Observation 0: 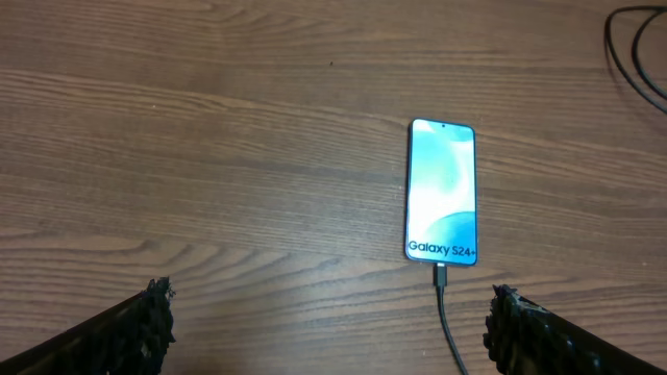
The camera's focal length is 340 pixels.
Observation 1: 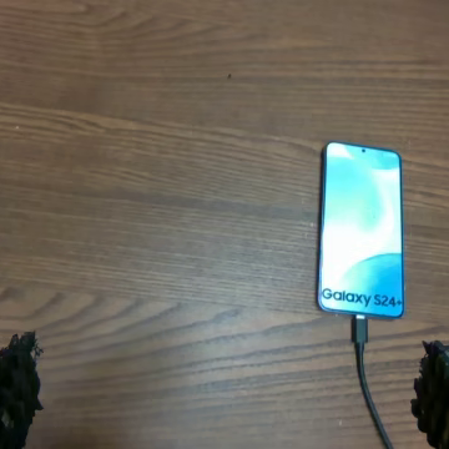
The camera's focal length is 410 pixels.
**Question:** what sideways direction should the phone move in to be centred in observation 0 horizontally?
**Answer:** left

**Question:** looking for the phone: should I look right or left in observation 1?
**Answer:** right

